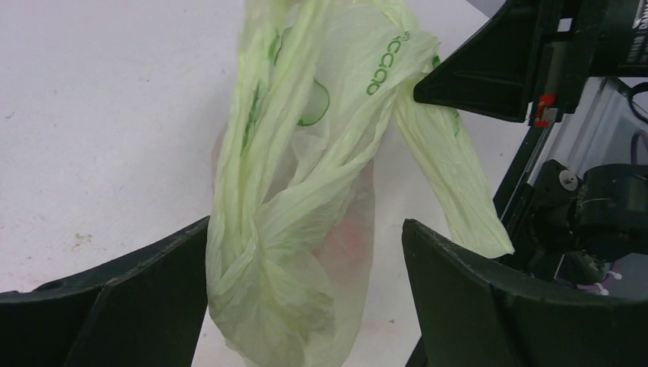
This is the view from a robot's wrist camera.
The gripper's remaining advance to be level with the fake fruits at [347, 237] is 11.2 centimeters.
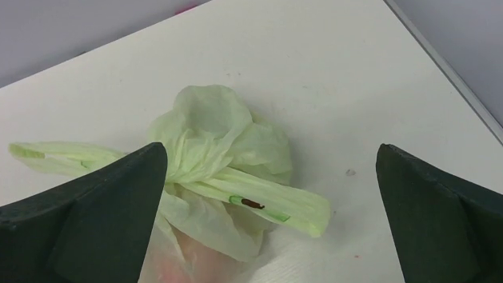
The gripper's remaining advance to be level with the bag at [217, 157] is 8.9 centimeters.
